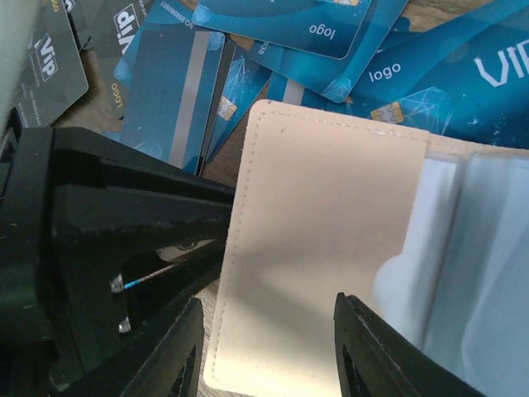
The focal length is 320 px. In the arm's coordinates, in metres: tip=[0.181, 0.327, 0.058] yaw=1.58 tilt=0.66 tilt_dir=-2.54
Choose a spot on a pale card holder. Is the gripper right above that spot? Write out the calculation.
Pale card holder: pixel (327, 185)
Spot straight below the gripper: (287, 303)
Error right in the image ≈ 0.014 m
Error up in the image ≈ 0.040 m
Image right, in the arm's axes = (cos(yaw), sin(yaw)) = (cos(1.58), sin(1.58)) = (-0.009, 1.000)
Image up, in the arm's axes = (-sin(yaw), cos(yaw)) = (-1.000, -0.009)
Move = error right × image right + error up × image up = 0.014 × (-0.009, 1.000) + 0.040 × (-1.000, -0.009) = (-0.040, 0.014) m
New position = tip + move = (0.181, 0.327) + (-0.040, 0.014) = (0.141, 0.341) m
Distance to move = √((-0.040)² + 0.014²) = 0.042 m
Lined up (within 0.02 m)? 0.042 ≥ 0.02, so no
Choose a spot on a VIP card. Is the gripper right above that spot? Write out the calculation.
VIP card: pixel (312, 26)
Spot straight below the gripper: (287, 303)
Error right in the image ≈ 0.004 m
Error up in the image ≈ 0.112 m
Image right, in the arm's axes = (cos(yaw), sin(yaw)) = (cos(1.58), sin(1.58)) = (-0.009, 1.000)
Image up, in the arm's axes = (-sin(yaw), cos(yaw)) = (-1.000, -0.009)
Move = error right × image right + error up × image up = 0.004 × (-0.009, 1.000) + 0.112 × (-1.000, -0.009) = (-0.112, 0.003) m
New position = tip + move = (0.181, 0.327) + (-0.112, 0.003) = (0.069, 0.330) m
Distance to move = √((-0.112)² + 0.003²) = 0.112 m
Lined up (within 0.02 m)? 0.112 ≥ 0.02, so no
